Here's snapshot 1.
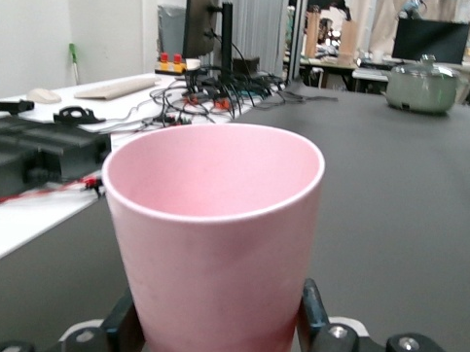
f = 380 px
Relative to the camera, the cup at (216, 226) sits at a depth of 0.086m.
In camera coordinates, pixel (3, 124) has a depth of 0.686m.
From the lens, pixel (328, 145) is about 0.880m away.
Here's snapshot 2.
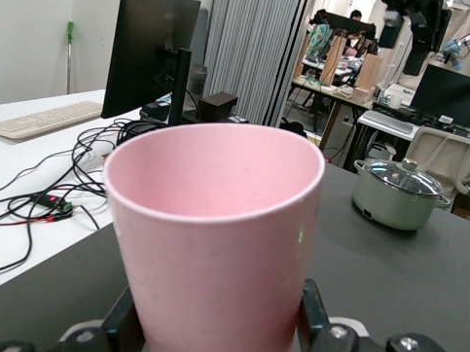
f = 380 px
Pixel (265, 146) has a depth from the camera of 0.149m.
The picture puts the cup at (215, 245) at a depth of 0.095m.
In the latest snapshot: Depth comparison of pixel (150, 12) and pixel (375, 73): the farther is pixel (375, 73).
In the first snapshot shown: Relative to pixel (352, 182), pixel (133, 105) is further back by 0.500m.
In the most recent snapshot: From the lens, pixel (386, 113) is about 2.661m away.
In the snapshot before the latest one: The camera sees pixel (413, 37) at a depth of 2.856m.
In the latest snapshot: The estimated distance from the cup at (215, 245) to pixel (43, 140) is 1.167m.
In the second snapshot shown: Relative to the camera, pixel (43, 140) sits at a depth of 1.114m.
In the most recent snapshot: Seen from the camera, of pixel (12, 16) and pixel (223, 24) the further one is pixel (223, 24).
